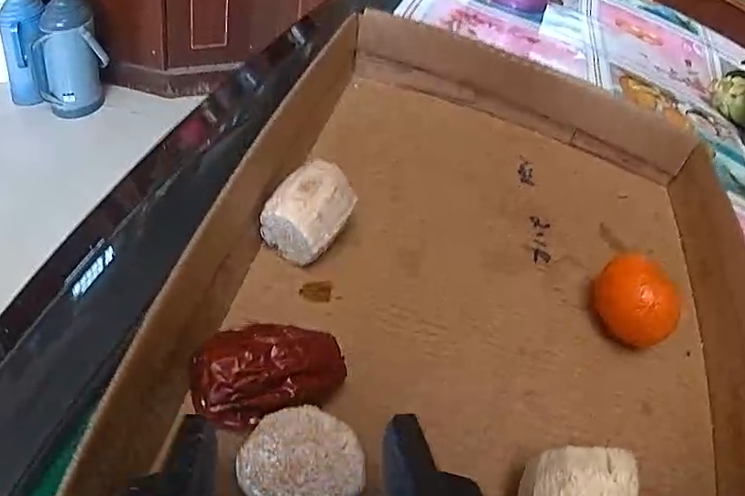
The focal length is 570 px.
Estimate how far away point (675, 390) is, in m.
0.182
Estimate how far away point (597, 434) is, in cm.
16.6
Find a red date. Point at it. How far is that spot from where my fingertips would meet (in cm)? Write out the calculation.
Where the fingertips would meet: at (299, 428), depth ≈ 13.1 cm
Red date: at (268, 373), depth ≈ 14.7 cm
Forward = object depth - fingertip depth = 14.7 - 13.1 = 1.6 cm
Right of the fingertips ≈ -0.8 cm
Down from the fingertips ≈ -1.1 cm
Distance = sqrt(forward^2 + right^2 + down^2) = sqrt(1.6^2 + (-0.8)^2 + (-1.1)^2) = 2.1 cm
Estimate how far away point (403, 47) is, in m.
0.273
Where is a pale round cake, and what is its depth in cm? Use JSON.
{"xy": [300, 465], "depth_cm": 13.1}
